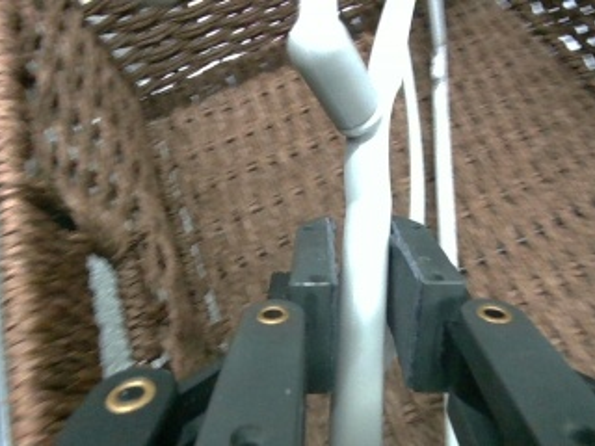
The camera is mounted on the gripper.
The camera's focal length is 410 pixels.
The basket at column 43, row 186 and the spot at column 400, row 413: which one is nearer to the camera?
basket at column 43, row 186
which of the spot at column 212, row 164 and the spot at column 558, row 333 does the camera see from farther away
spot at column 212, row 164
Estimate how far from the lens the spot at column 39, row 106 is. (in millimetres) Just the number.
141
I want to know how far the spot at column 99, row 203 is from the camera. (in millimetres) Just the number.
152
